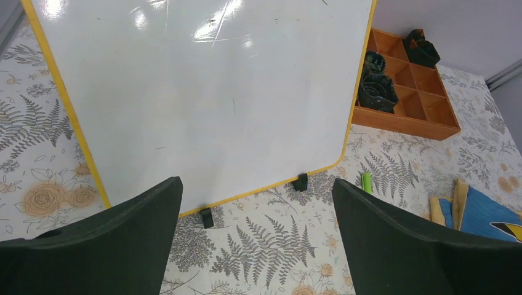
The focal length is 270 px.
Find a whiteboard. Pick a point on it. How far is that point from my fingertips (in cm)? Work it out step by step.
Where the fingertips would meet: pixel (258, 183), depth ≈ 14.9 cm
Whiteboard: pixel (209, 82), depth ≈ 27.3 cm
Forward = object depth − fingertip depth = 27.3 − 14.9 = 12.4 cm
Right of the fingertips ≈ -5.2 cm
Down from the fingertips ≈ -8.9 cm
Distance = √(forward² + right² + down²) = √(12.4² + (-5.2)² + (-8.9)²) = 16.1 cm
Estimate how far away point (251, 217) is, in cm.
39.2
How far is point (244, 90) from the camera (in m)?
0.295
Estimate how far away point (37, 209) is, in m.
0.317
